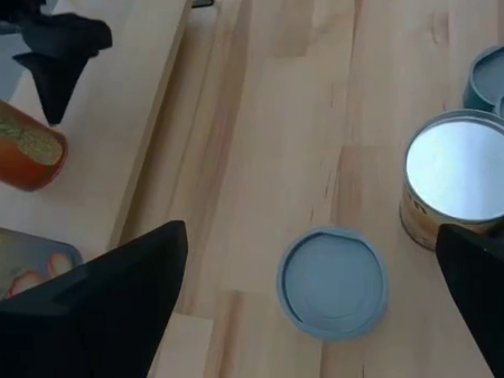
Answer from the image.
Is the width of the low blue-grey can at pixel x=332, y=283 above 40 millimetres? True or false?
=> True.
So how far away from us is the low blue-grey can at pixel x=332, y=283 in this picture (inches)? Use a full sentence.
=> In this image, the depth of the low blue-grey can at pixel x=332, y=283 is roughly 8.5 inches.
